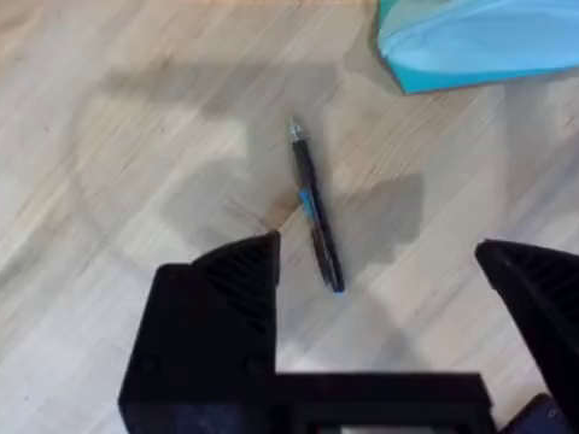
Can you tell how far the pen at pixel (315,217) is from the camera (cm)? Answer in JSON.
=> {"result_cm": 34.5}
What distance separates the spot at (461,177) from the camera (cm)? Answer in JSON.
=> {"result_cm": 36.2}
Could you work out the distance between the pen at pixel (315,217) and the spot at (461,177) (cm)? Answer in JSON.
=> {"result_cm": 12.6}
